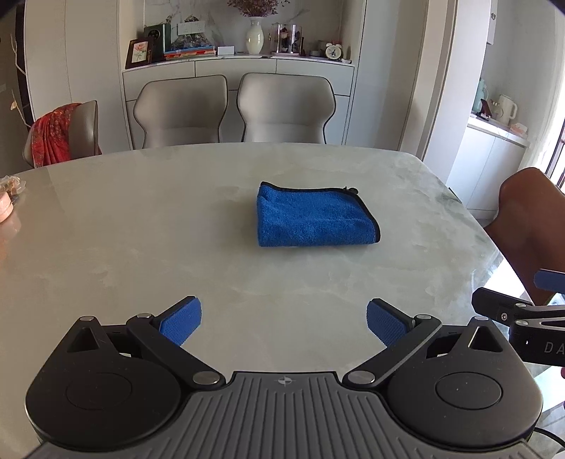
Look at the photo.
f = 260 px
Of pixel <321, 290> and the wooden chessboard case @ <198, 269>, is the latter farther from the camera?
I can't find the wooden chessboard case in this picture.
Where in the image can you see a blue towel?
<315, 217>
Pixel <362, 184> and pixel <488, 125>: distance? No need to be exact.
About 163 centimetres.
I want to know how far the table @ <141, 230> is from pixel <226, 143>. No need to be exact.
About 38 centimetres.
